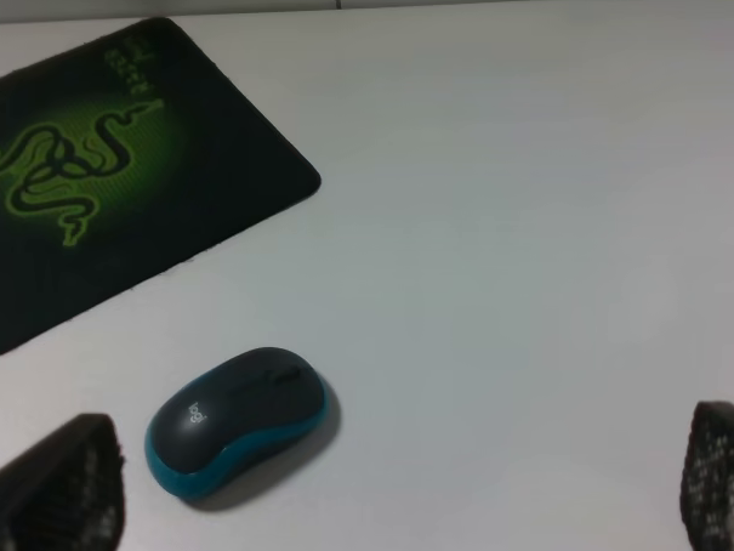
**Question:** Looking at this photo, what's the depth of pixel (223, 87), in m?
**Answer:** 0.593 meters.

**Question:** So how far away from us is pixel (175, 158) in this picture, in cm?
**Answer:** 54.5 centimeters.

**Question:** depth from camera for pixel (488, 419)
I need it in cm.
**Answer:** 39.8 centimeters.

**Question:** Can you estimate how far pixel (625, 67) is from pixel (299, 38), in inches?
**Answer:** 10.6 inches.

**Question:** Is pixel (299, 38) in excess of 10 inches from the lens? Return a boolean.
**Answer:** True

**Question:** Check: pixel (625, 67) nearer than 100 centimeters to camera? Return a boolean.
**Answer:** True

